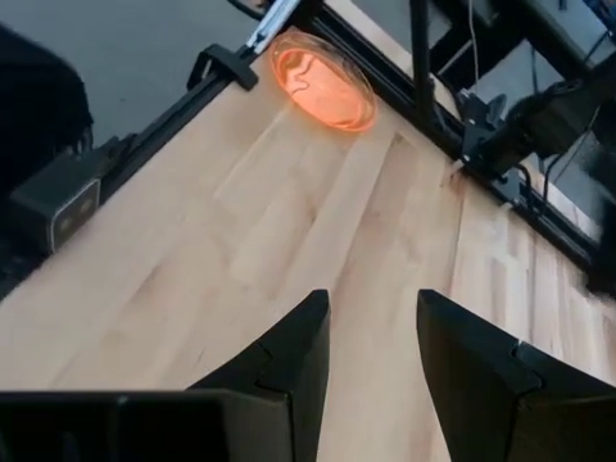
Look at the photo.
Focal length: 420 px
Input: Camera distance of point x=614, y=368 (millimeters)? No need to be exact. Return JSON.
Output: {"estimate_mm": 583}
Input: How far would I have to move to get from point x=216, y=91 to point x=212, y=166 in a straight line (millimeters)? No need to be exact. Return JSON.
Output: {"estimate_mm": 95}
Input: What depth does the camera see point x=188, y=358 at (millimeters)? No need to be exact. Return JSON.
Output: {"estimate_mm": 297}
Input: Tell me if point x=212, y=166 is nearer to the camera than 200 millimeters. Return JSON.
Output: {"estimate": false}
